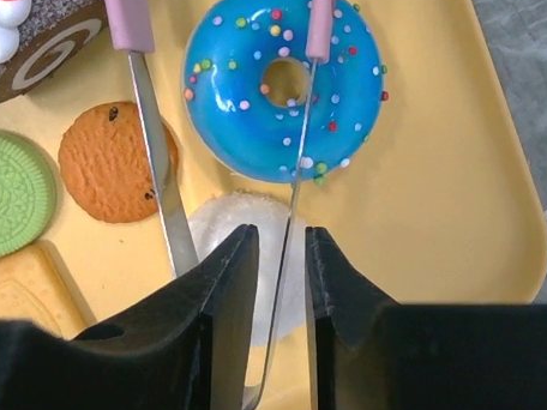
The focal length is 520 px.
* **nearer the camera, the point at (x=474, y=109) or the point at (x=199, y=43):** point at (x=199, y=43)
* **the point at (x=37, y=80) depth (millimetres):** 178
* **the point at (x=212, y=43) camera distance (millimetres):** 158
* **est. distance the point at (x=331, y=164) to the point at (x=212, y=43) (millimetres):** 54
* **farther target (the point at (x=208, y=53), the point at (x=433, y=23)):** point at (x=433, y=23)
* **the point at (x=199, y=43)–the point at (x=474, y=109) distance (millimetres):** 109
